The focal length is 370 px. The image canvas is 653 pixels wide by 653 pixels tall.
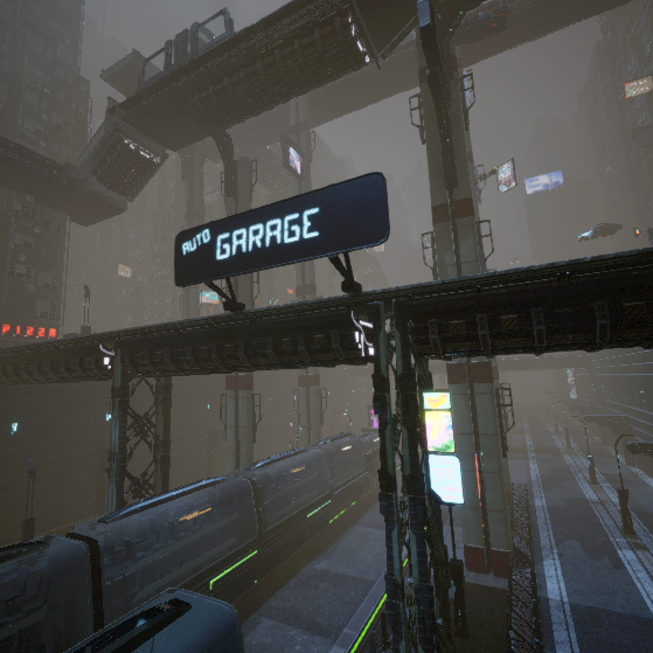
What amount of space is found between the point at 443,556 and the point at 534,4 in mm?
43416

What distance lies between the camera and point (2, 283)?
32379 millimetres

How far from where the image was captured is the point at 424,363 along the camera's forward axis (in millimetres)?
13570

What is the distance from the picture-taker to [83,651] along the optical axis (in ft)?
20.1

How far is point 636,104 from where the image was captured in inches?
2337

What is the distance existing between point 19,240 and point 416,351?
131ft

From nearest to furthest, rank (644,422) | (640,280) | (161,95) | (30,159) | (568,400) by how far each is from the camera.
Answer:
(640,280) < (161,95) < (30,159) < (644,422) < (568,400)

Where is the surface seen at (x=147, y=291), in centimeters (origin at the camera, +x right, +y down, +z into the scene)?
(-3786, -743, 7724)

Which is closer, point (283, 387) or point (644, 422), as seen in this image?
point (644, 422)

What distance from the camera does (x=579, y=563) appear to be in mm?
19534

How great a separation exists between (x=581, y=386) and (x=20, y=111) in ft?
280

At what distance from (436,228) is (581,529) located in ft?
66.8

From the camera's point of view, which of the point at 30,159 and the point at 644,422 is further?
the point at 644,422

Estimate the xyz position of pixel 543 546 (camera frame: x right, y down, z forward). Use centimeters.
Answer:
(1206, 1223, 2158)

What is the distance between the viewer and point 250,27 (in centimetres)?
2132

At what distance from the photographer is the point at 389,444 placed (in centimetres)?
1178

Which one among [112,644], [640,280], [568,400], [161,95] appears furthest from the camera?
[568,400]

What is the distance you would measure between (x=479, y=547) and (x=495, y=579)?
139 centimetres

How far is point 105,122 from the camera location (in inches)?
1060

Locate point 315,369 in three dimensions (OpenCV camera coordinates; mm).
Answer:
(-1079, 4134, 35958)

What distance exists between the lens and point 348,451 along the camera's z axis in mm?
31578

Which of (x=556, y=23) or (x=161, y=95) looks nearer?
(x=161, y=95)

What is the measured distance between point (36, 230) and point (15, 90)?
1439cm
